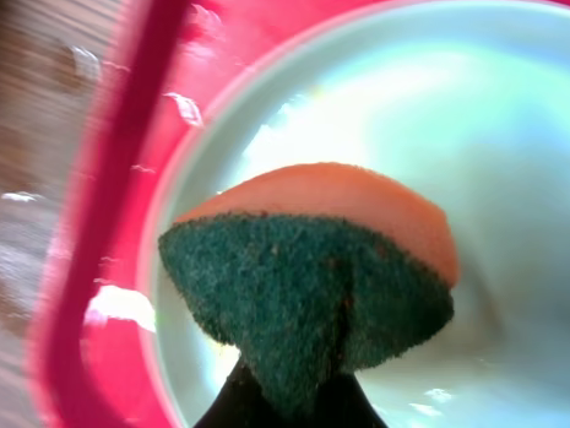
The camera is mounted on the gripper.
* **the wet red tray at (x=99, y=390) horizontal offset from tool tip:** 80 millimetres to the left
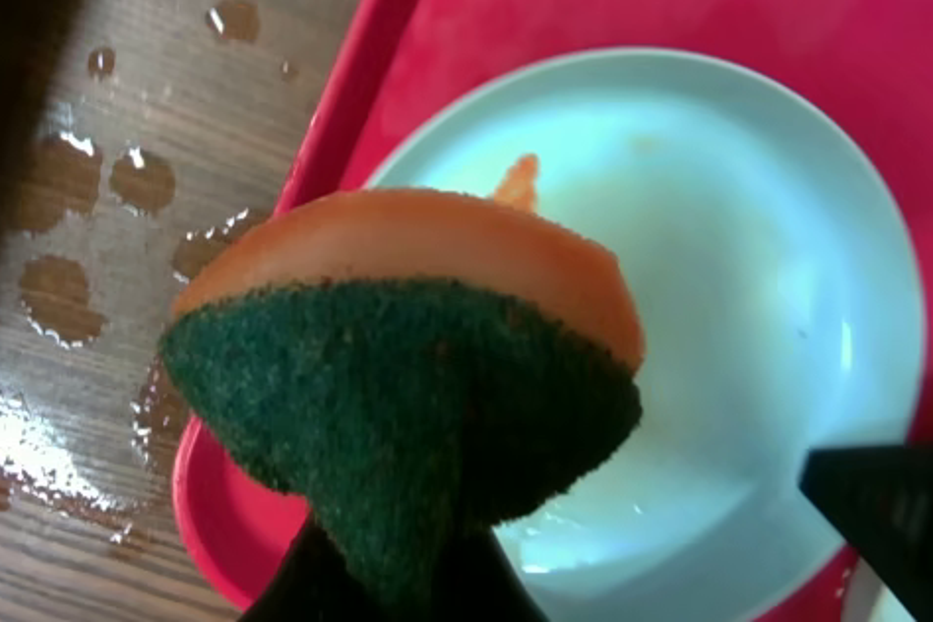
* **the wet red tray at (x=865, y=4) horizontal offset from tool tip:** 142 millimetres to the right
